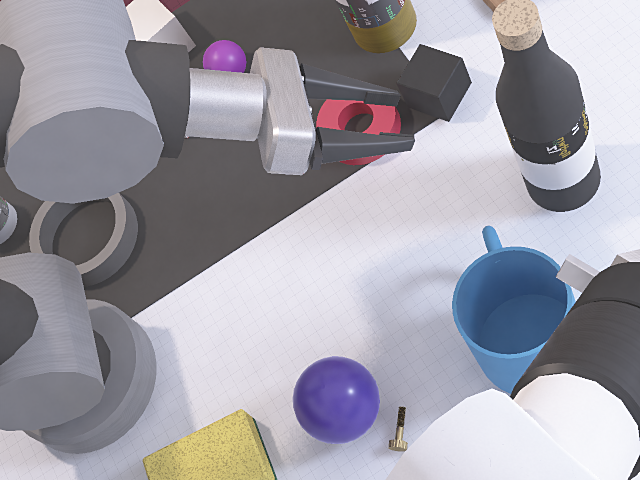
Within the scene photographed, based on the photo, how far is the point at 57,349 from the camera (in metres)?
0.900

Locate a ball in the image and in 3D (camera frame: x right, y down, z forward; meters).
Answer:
[336, 400], at (0.012, 0.118, 0.890)

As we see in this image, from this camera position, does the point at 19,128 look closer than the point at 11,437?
Yes

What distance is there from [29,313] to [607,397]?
525 millimetres

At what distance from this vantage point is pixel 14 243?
3.683 feet

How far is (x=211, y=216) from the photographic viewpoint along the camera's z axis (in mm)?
1067

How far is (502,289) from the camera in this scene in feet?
3.036

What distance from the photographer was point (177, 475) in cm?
94.4

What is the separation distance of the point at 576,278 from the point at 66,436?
1.714 ft

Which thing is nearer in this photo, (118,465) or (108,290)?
(118,465)

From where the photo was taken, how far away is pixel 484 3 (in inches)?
42.24

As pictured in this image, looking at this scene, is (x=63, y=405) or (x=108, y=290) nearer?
(x=63, y=405)

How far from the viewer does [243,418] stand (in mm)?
947

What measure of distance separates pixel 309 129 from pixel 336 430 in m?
0.247

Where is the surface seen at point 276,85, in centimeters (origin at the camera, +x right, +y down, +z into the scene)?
(-2.9, -10.2, 79.6)

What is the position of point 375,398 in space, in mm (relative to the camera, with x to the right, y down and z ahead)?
(42, 119, 908)

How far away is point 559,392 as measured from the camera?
1.625ft

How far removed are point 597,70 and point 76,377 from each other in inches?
19.39
